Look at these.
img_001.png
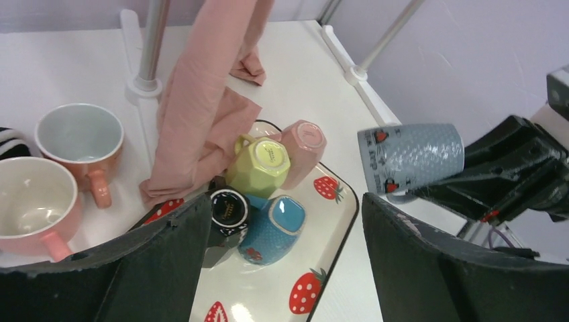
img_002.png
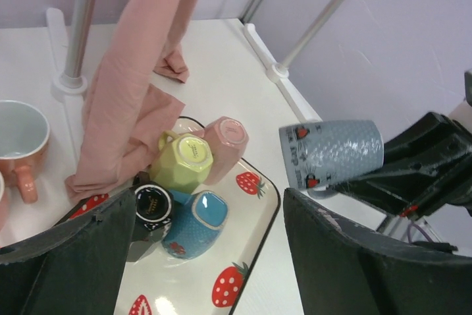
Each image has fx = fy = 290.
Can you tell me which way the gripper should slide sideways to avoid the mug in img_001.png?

Right

